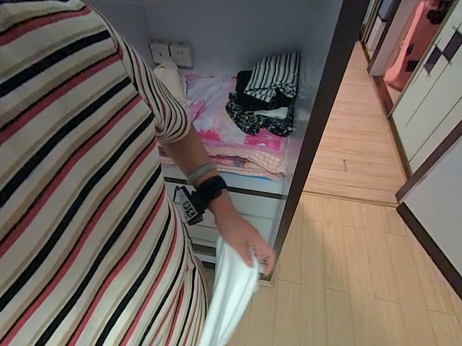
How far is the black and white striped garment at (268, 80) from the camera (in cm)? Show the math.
Edges: (244, 89), (296, 89)
Physical span: about 18.5 cm
Span in the image = 296 - 244 = 52 px
Focal length: about 240 px
Depth = focal length * physical span / span in the image = 240 * 18.5 / 52 = 85.4 cm
